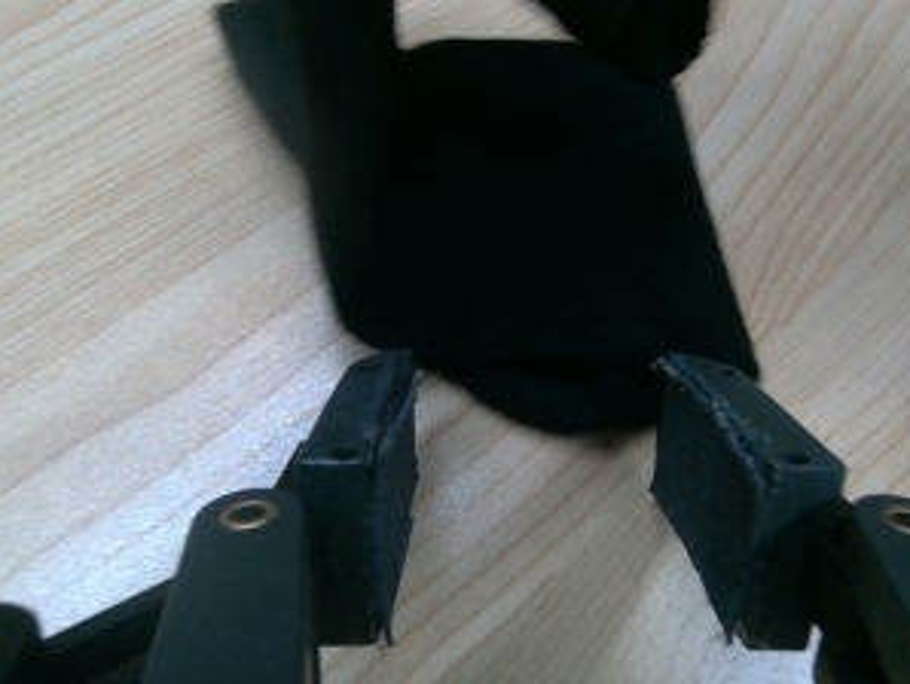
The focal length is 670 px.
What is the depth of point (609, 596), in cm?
10.2
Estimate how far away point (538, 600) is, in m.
0.10
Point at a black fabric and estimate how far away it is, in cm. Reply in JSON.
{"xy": [514, 236], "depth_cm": 12.0}
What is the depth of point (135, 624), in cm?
6.2
